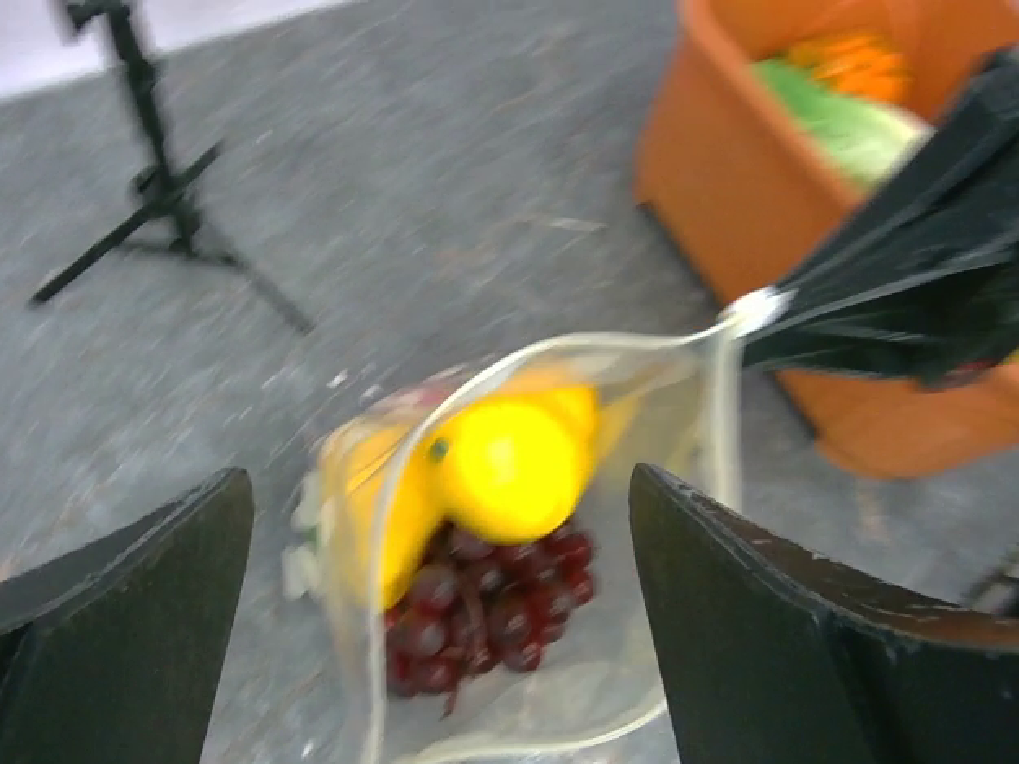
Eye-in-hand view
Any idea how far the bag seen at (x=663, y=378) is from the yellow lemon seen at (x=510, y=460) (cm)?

6.4 centimetres.

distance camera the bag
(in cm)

26.1 centimetres.

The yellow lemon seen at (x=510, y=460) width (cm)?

5.7 centimetres.

